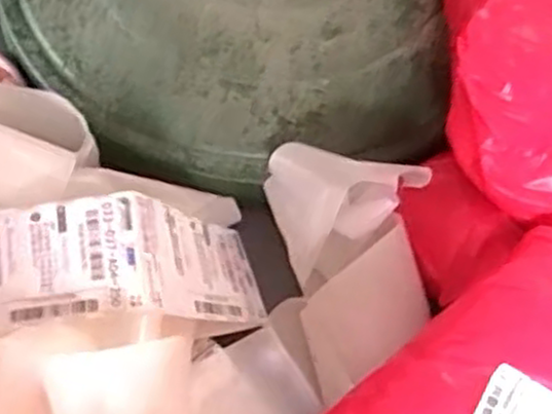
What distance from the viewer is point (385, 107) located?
603 mm

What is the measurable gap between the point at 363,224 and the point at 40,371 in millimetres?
237

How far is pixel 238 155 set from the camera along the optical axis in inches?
22.80

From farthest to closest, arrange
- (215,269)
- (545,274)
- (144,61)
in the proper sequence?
1. (144,61)
2. (215,269)
3. (545,274)

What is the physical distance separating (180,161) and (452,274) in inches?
8.28

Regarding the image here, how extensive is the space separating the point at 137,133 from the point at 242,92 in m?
0.083

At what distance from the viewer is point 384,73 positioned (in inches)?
24.09

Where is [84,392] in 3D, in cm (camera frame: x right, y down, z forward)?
(-10.5, 10.2, 42.1)

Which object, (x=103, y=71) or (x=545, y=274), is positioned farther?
(x=103, y=71)

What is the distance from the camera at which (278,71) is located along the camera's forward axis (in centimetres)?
59.7

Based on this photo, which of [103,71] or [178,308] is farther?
[103,71]

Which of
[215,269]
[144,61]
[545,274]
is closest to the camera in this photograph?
[545,274]

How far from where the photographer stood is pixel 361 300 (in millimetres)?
545

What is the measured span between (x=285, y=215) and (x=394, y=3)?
0.638 ft

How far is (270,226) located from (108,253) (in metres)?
0.157

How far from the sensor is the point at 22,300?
18.10 inches

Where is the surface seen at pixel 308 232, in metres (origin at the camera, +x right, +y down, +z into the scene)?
(0.022, 0.018, 0.548)

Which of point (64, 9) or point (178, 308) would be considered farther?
point (64, 9)

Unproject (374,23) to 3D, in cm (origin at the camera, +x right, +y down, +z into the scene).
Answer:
(7.5, -14.0, 62.1)

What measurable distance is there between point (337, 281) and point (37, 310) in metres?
0.205

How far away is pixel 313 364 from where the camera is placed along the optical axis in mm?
540

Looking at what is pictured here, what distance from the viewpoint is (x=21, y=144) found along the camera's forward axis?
499 mm

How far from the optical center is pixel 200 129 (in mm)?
582
